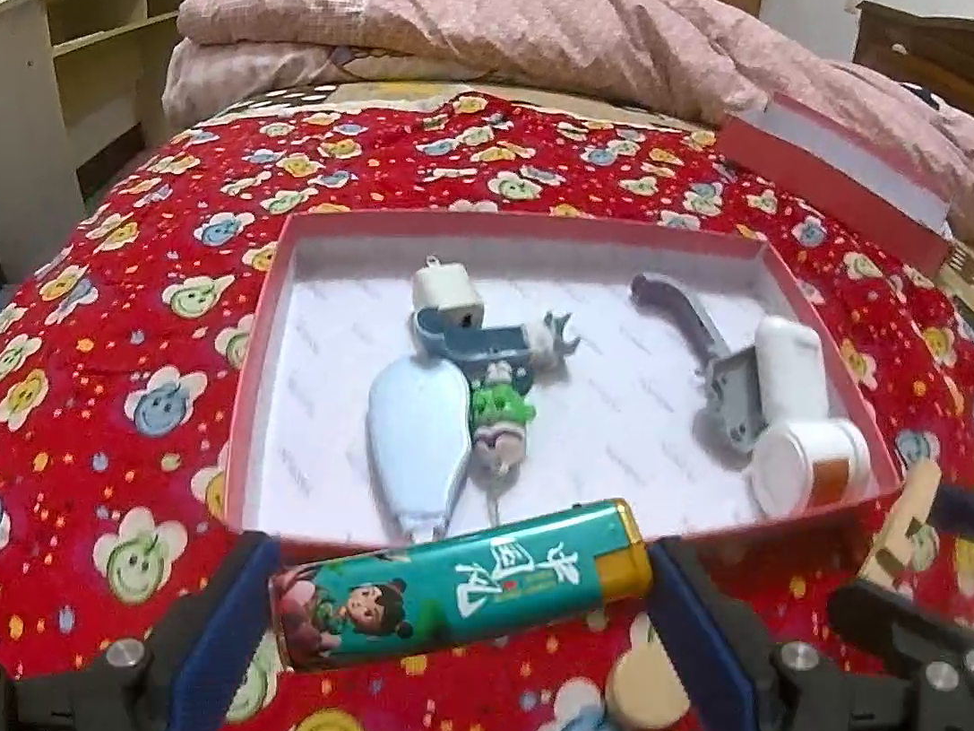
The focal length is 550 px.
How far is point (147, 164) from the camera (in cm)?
46.8
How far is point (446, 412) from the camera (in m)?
0.213
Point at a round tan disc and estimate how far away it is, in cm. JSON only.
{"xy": [648, 688], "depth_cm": 15.8}
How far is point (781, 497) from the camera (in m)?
0.198
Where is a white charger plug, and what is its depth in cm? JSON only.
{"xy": [446, 293], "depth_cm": 24.1}
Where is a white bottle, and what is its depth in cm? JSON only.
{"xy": [796, 361], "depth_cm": 22.0}
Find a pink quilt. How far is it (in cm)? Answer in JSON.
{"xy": [482, 15], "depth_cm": 66.6}
